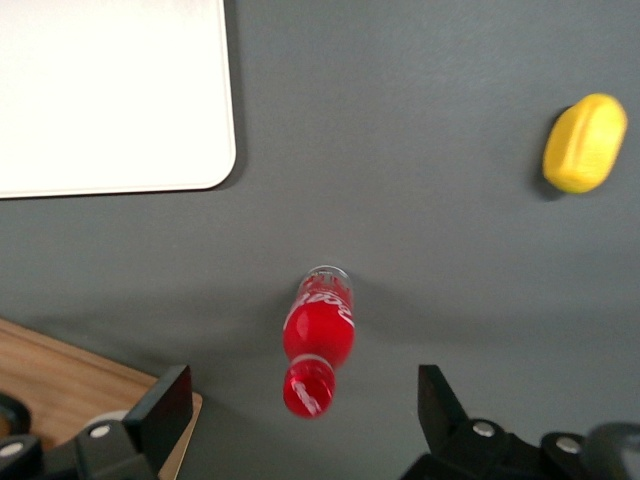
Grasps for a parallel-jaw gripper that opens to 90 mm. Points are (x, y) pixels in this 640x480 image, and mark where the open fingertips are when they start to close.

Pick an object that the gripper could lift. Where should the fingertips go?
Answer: [[269, 364], [351, 374]]

